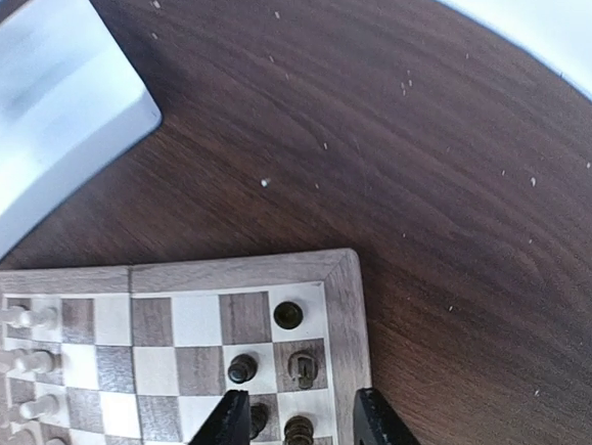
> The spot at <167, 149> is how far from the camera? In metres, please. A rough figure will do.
0.26 metres
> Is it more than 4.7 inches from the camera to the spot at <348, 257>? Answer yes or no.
Yes
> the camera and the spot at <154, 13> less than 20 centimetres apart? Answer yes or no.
No
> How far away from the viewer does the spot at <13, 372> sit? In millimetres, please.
181 millimetres
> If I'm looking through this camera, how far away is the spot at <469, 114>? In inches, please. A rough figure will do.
10 inches
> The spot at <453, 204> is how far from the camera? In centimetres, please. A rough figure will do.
24 centimetres
